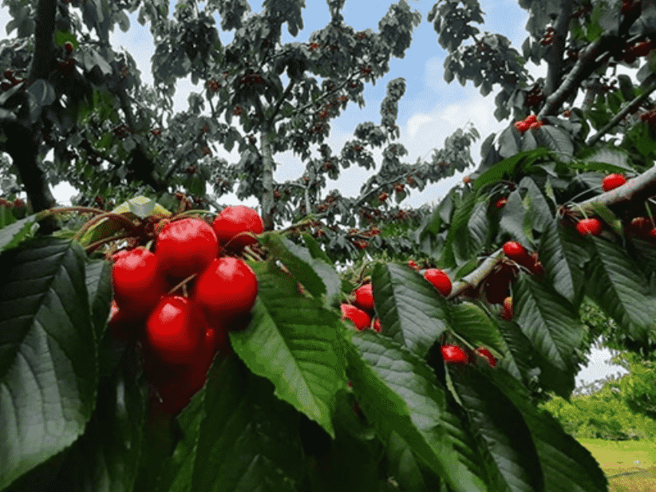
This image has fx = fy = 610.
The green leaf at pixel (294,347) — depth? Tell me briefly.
Its depth is about 197 millimeters.

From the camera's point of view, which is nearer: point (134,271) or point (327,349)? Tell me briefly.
The nearer one is point (327,349).

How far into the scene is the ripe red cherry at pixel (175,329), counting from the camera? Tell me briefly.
Depth: 213 millimeters.

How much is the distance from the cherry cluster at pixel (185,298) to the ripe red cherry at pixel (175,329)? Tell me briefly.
Straight line: 20 millimeters.

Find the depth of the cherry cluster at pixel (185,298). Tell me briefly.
Estimated at 230 millimeters.

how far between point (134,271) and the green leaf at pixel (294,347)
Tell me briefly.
I'd say 70 millimeters.

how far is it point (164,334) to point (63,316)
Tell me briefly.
About 33 millimeters.

